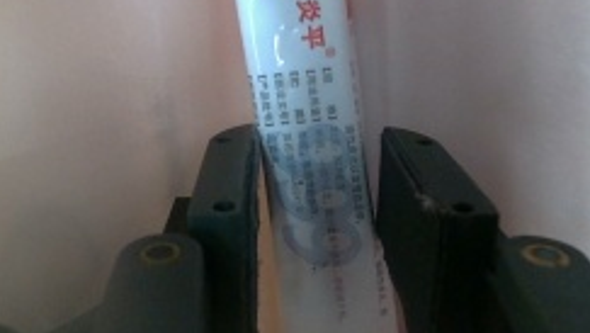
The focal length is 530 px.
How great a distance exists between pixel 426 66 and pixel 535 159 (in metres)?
0.030

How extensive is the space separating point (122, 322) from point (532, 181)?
8.9 centimetres

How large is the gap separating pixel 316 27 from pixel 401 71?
0.041 meters

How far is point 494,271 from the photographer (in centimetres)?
7.3

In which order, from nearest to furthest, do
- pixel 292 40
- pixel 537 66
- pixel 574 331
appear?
pixel 574 331 → pixel 292 40 → pixel 537 66

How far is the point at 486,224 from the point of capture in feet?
0.238

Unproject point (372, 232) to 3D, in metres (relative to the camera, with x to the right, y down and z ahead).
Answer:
(0.013, 0.011, 0.094)

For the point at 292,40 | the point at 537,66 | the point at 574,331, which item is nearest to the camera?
the point at 574,331

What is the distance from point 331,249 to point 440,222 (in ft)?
0.084

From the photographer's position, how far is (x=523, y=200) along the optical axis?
11.6 centimetres

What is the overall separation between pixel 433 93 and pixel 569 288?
0.059m

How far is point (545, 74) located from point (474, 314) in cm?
5.5

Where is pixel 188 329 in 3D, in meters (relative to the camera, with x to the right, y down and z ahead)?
(-0.012, 0.018, 0.058)

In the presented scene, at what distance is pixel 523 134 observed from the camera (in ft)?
0.367

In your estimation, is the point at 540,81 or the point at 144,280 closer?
the point at 144,280

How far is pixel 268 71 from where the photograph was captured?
8.4 centimetres

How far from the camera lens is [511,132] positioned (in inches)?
4.43

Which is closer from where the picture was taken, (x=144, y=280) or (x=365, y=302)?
(x=144, y=280)

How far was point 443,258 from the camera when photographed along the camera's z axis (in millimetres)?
74

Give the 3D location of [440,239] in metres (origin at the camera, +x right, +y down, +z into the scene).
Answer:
(0.020, 0.010, 0.073)

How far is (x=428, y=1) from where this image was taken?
11.0 centimetres

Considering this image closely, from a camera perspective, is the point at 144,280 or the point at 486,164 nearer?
the point at 144,280

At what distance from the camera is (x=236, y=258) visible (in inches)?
2.98
